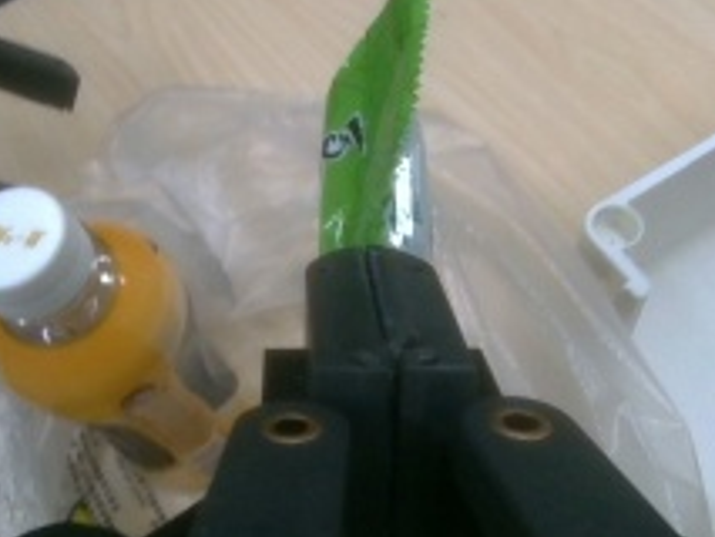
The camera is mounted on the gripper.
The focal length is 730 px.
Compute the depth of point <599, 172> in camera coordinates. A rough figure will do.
It's 36 centimetres away.
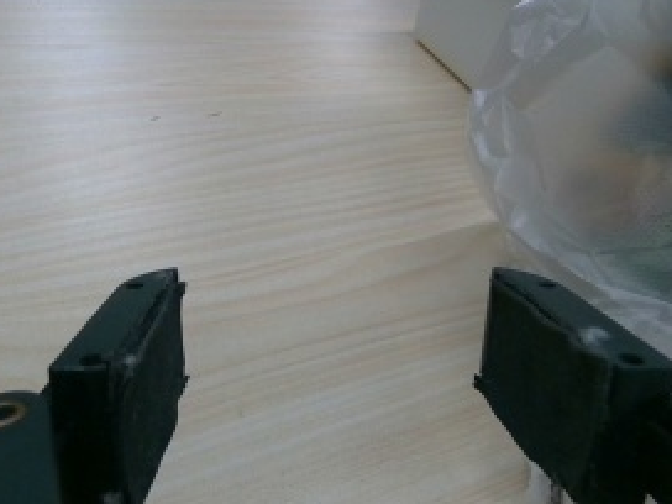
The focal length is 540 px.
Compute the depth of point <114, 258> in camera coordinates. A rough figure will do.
It's 21 centimetres away.
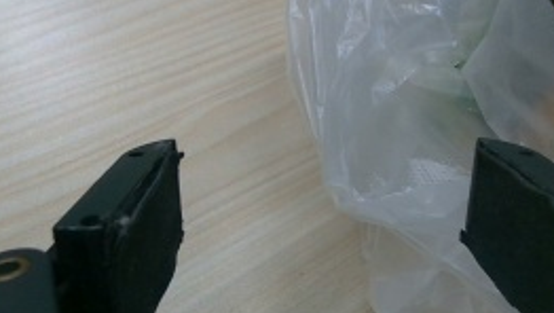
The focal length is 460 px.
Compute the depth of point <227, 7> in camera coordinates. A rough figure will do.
It's 26 centimetres away.
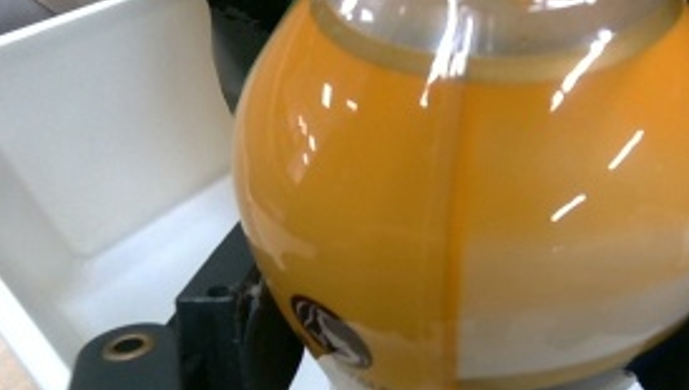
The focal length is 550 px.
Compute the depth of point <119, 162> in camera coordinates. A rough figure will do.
It's 20 centimetres away.
